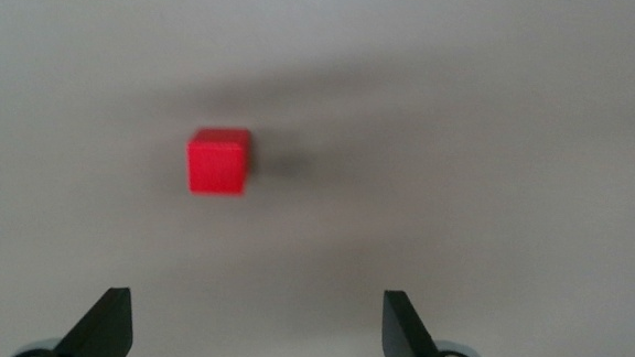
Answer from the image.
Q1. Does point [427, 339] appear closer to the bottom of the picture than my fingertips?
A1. Yes.

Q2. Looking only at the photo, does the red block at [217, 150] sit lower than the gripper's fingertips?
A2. No.

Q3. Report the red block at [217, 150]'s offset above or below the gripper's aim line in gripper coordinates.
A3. Move the gripper 3.5 centimeters up.

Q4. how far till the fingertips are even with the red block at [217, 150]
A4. I'd say 20.0 centimeters.

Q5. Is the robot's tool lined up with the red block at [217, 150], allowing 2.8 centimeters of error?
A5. No.

